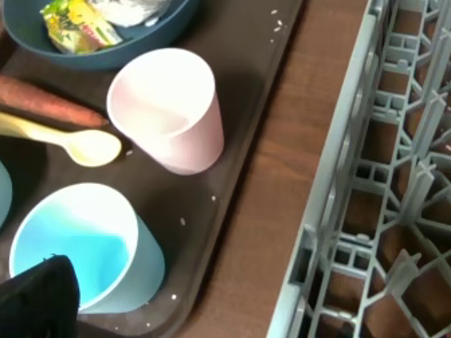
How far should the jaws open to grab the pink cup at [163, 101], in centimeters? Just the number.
7.2
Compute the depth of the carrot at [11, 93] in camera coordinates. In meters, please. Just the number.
0.394
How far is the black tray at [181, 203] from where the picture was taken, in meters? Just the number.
0.350
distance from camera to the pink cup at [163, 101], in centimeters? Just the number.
34.4
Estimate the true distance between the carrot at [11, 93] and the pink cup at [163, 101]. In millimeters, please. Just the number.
161
